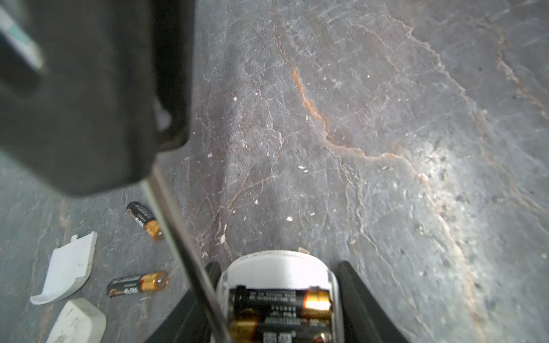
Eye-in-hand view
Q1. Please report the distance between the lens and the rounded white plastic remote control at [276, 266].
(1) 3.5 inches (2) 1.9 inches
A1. 1

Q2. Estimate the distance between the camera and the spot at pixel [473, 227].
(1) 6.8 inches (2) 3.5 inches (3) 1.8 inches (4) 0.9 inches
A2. 2

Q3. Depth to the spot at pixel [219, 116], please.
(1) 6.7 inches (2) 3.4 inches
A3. 1

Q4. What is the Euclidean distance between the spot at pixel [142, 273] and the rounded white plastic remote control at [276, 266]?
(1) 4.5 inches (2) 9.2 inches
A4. 1

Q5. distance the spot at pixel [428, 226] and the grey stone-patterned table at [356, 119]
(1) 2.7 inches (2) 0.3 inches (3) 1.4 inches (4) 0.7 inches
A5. 1

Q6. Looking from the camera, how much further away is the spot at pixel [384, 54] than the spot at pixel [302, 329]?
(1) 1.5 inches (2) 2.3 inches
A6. 2

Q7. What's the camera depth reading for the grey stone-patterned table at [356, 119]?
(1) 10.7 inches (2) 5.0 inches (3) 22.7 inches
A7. 2

